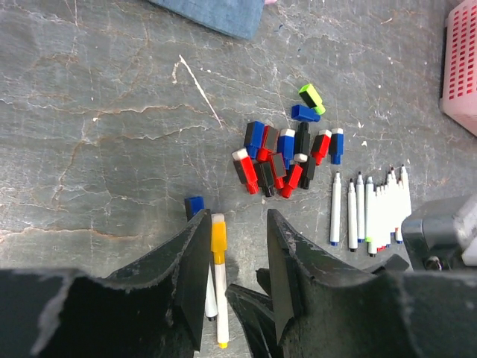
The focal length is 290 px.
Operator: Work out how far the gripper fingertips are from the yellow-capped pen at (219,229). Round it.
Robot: The gap is 10 cm.
